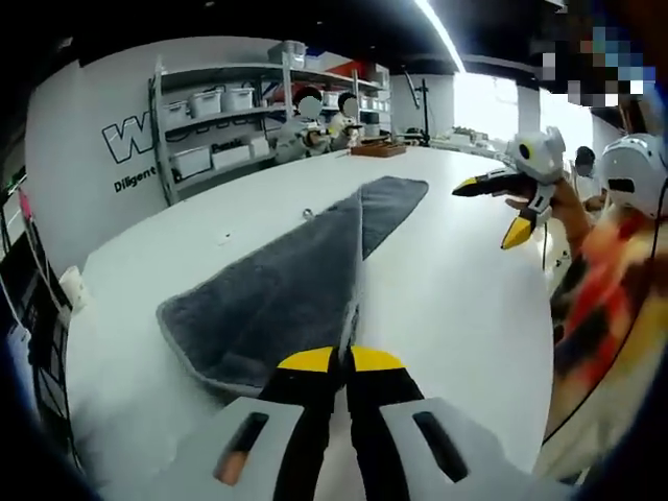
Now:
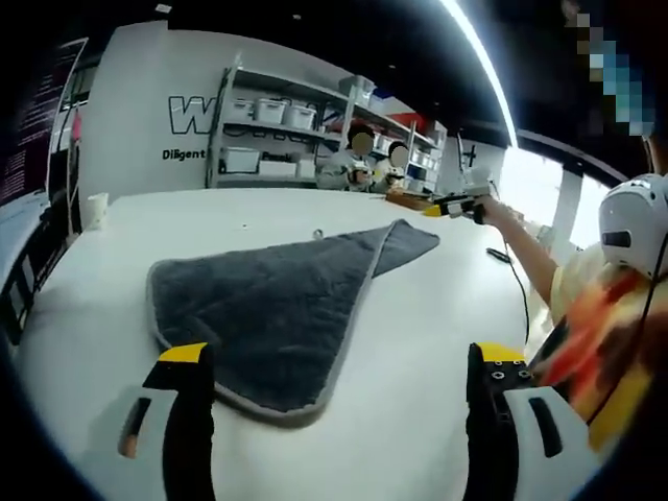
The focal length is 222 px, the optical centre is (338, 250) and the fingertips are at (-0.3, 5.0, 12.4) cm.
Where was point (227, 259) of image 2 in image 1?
[227, 276]
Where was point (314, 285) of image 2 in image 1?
[324, 274]
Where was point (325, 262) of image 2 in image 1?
[324, 244]
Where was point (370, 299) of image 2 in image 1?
[383, 267]
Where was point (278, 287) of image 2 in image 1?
[290, 290]
